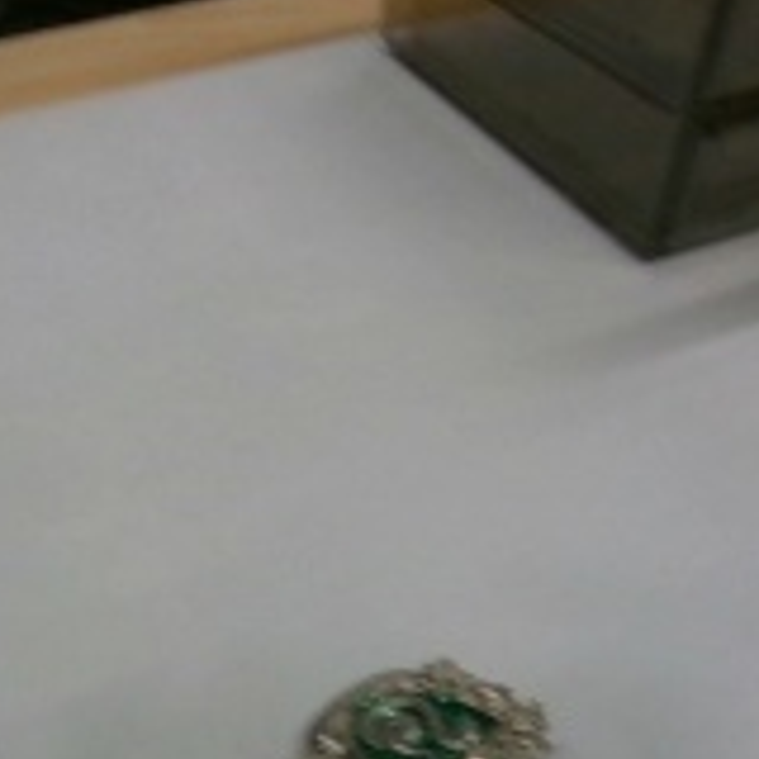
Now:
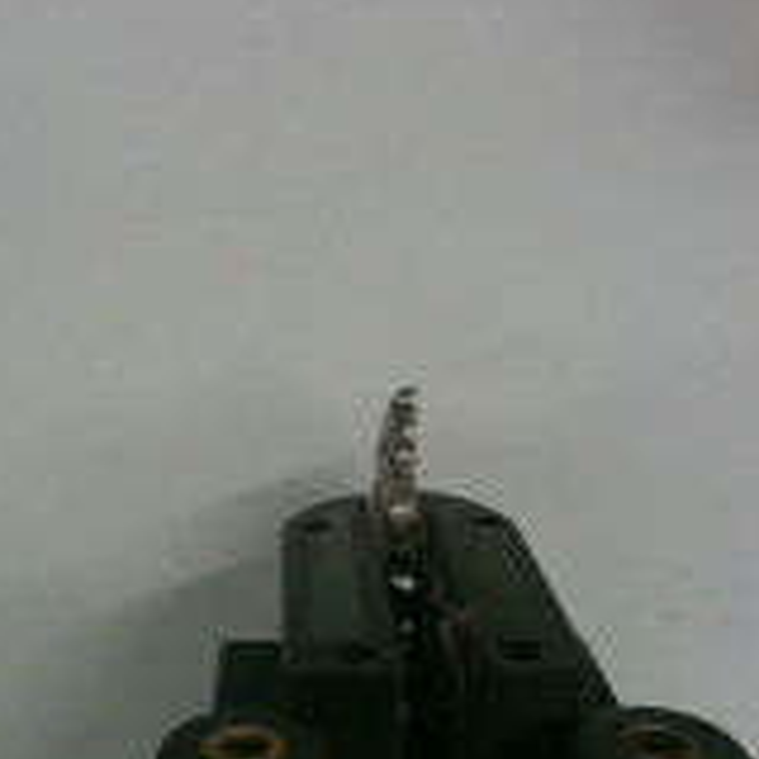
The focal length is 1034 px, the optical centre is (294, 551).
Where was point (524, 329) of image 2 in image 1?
[388, 550]
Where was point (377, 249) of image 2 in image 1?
[270, 494]
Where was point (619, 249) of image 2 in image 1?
[464, 480]
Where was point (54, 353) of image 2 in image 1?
[12, 595]
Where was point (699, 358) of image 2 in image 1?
[530, 562]
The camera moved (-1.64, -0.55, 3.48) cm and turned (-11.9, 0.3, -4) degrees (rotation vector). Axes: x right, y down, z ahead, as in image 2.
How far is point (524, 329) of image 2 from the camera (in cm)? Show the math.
In image 1: (388, 550)
Lens distortion: small
With the camera's turn undone = (388, 550) rotated by (11.9, -0.3, 4) degrees = (392, 339)
Parallax in x = 392 - 524 = -132 px
Pixels from centre = 392 - 294 = 98 px
Depth = (focal length · move right - pixels from centre · move ahead) / parallax = (1034 · (-1.64) - 98 · 3.48) / (-132) = (-1695.76 - 341.04) / (-132) = -2036.8 / (-132) = 15.4 cm
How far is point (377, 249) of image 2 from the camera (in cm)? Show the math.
In image 1: (270, 494)
Lens distortion: small
With the camera's turn undone = (270, 494) rotated by (11.9, -0.3, 4) degrees = (276, 271)
Parallax in x = 276 - 377 = -101 px
Pixels from centre = 276 - 294 = -18 px
Depth = (focal length · move right - pixels from centre · move ahead) / parallax = (1034 · (-1.64) - (-18) · 3.48) / (-101) = (-1695.76 - (-62.64)) / (-101) = -1633.12 / (-101) = 16.2 cm
